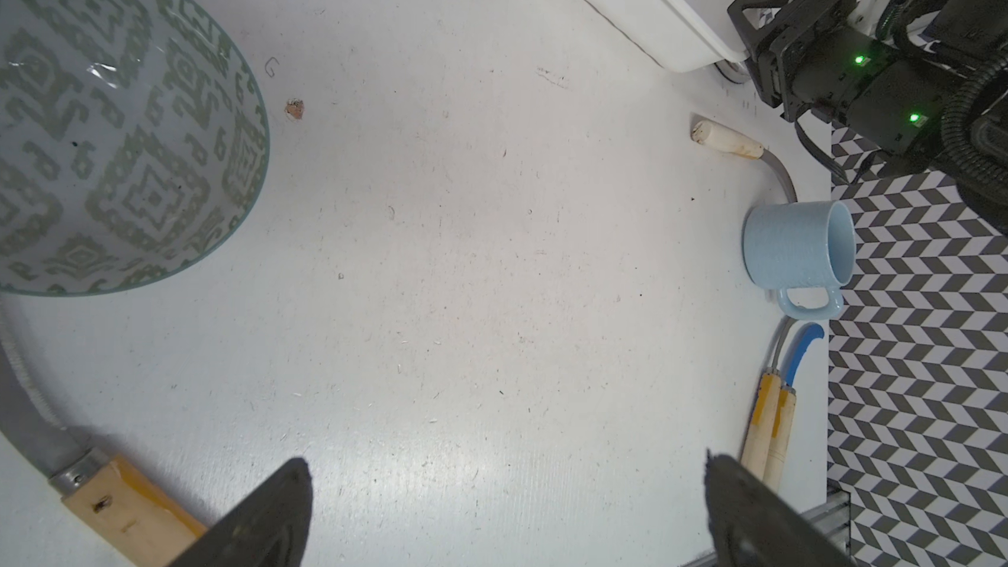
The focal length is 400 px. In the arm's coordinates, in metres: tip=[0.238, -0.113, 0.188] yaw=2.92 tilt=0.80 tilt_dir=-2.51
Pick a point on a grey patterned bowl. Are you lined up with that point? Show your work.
Grey patterned bowl: at (58, 108)
Spot straight below the gripper: (325, 359)
Offset right in the image ≈ -0.115 m
Offset up in the image ≈ 0.111 m
Image right, in the arm's axes = (cos(yaw), sin(yaw)) = (cos(2.92), sin(2.92)) = (-0.976, 0.220)
Image up, in the arm's axes = (-sin(yaw), cos(yaw)) = (-0.220, -0.976)
Move = offset right × image right + offset up × image up = -0.115 × (-0.976, 0.220) + 0.111 × (-0.220, -0.976) = (0.088, -0.134) m
New position = tip + move = (0.238, -0.113) + (0.088, -0.134) = (0.326, -0.247) m
Distance to move = √(0.088² + (-0.134)²) = 0.160 m
Lined up (within 0.02 m)? 0.160 ≥ 0.02, so no
